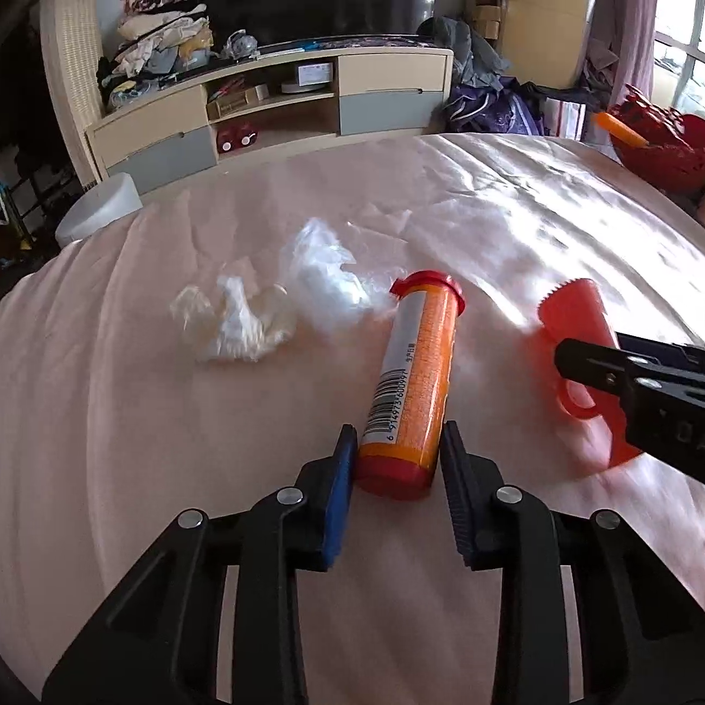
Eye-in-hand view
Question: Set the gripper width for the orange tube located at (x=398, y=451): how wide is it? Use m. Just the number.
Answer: 0.025

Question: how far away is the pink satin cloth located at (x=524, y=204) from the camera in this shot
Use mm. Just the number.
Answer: 249

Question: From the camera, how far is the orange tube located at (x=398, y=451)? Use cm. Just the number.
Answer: 9.9

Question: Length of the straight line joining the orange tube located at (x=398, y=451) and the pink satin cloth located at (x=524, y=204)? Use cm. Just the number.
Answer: 23.9

